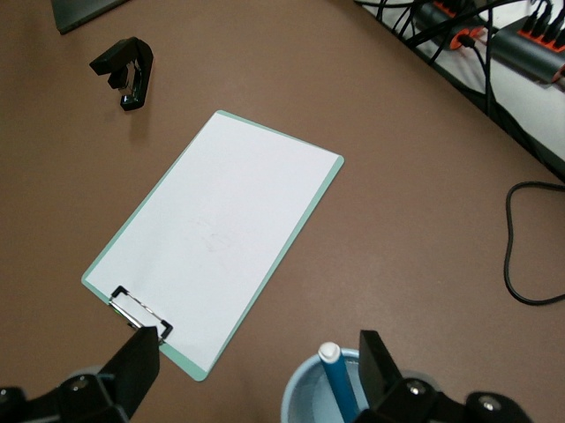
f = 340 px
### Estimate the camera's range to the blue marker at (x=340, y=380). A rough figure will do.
Relative to the camera, the blue marker at (x=340, y=380) sits at a depth of 24 centimeters.

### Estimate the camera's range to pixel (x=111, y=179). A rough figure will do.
Relative to the camera, pixel (x=111, y=179) sits at a depth of 51 centimeters.

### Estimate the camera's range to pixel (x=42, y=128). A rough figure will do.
Relative to the camera, pixel (x=42, y=128) sits at a depth of 61 centimeters.

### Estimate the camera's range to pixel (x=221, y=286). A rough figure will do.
Relative to the camera, pixel (x=221, y=286) sits at a depth of 39 centimeters.

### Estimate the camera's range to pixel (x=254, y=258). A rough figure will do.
Relative to the camera, pixel (x=254, y=258) sits at a depth of 40 centimeters.

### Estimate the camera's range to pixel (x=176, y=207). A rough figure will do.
Relative to the camera, pixel (x=176, y=207) sits at a depth of 46 centimeters.

